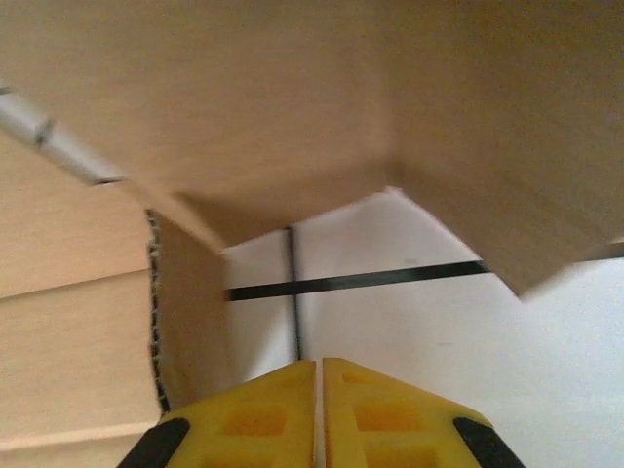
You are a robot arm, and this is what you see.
Pick the nearer of the point at (413,341) and the point at (16,341).
Going with the point at (413,341).
Say how far the point at (16,341) is from the point at (596,362). Report lengths in centimetres.
Just about 18.1 cm.
Is the point at (596,362) nearer the camera than the point at (78,301), or is it the reverse?
The point at (596,362) is closest.
From the camera, how far is the point at (315,289) in centimetres?
The point at (315,289) sits about 11.7 cm away.
